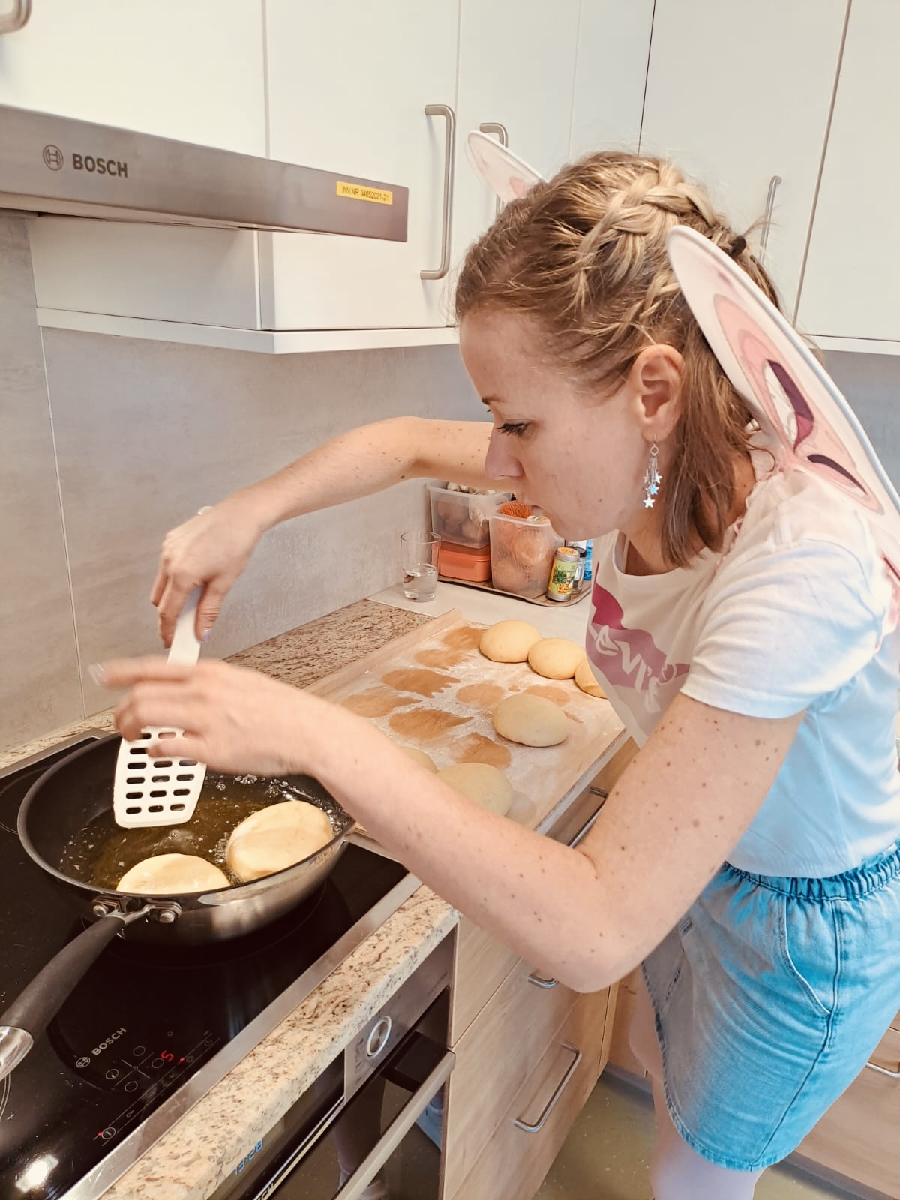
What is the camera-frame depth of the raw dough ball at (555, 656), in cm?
145.8
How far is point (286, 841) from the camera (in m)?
0.896
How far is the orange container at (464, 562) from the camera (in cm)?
184.0
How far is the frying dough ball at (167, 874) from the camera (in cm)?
84.0
